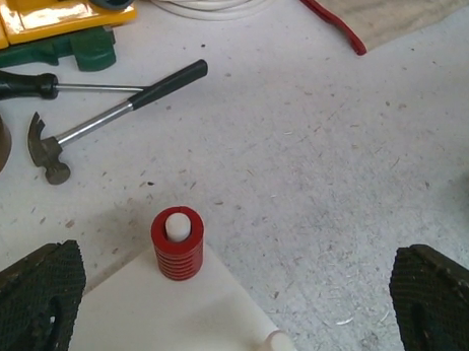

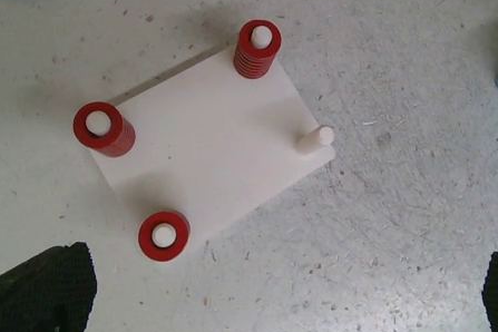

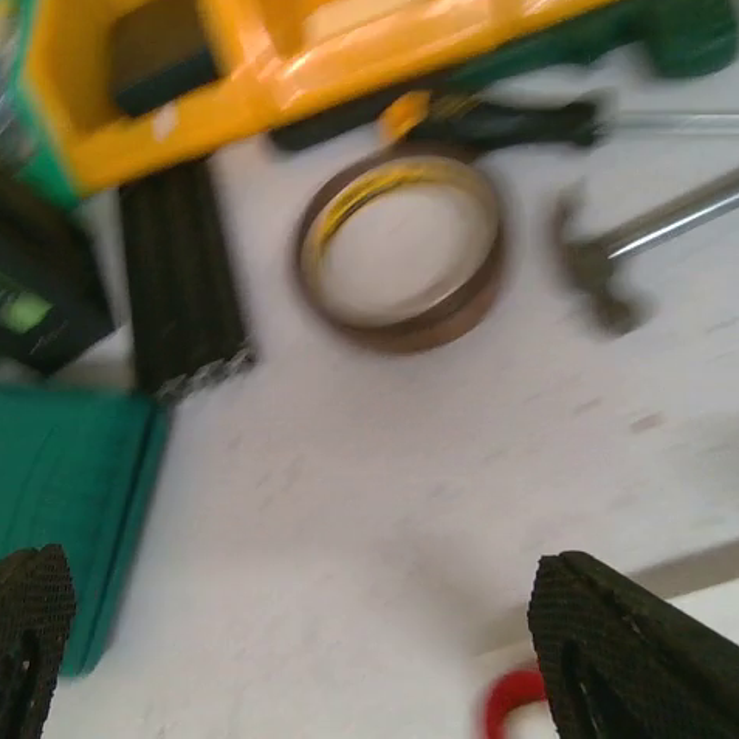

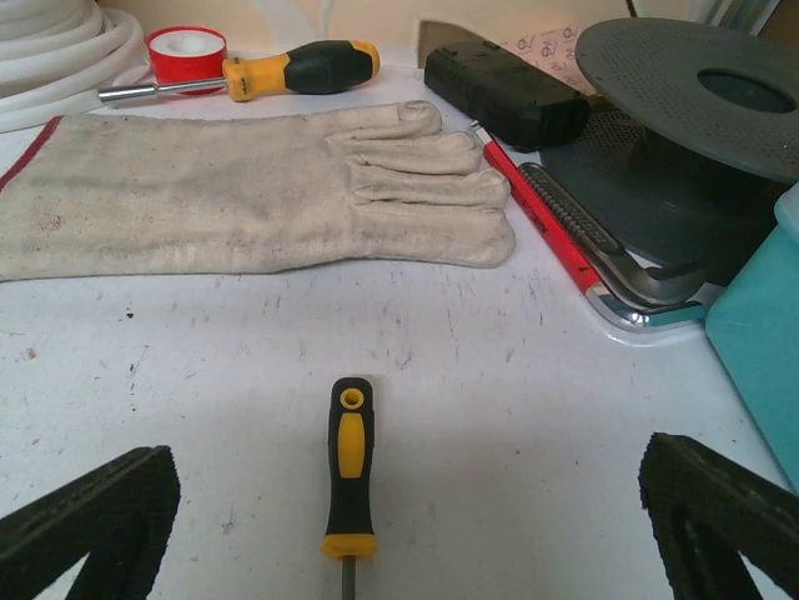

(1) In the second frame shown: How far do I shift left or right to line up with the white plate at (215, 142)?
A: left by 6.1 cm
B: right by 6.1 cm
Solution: A
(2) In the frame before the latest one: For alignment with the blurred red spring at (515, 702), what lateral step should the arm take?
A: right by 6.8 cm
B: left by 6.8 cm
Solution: A
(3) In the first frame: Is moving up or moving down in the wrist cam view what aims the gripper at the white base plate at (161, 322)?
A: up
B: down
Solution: B
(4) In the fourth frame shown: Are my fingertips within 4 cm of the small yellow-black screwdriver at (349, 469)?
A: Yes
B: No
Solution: B
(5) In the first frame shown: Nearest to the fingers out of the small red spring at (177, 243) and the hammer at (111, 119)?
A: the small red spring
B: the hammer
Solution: A
